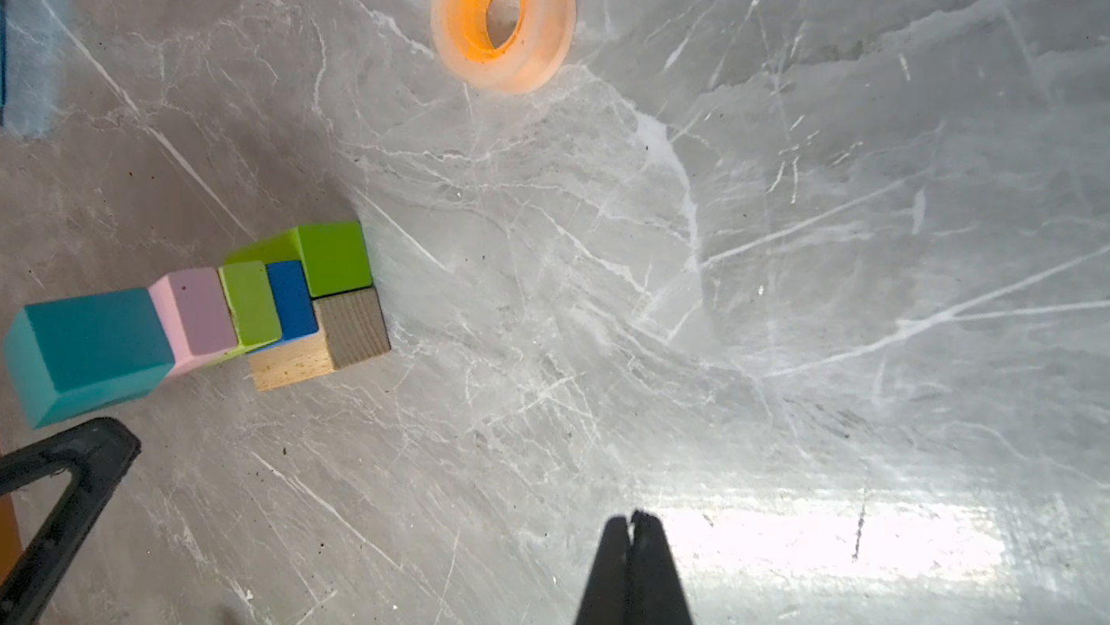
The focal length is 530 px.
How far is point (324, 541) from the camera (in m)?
0.285
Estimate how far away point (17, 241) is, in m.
0.438
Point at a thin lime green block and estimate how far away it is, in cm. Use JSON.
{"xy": [249, 303], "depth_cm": 20.1}
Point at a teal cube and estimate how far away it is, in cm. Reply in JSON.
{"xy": [90, 352], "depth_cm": 16.9}
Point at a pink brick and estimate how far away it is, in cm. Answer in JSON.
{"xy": [192, 315], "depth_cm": 18.5}
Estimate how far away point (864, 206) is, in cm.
15.3
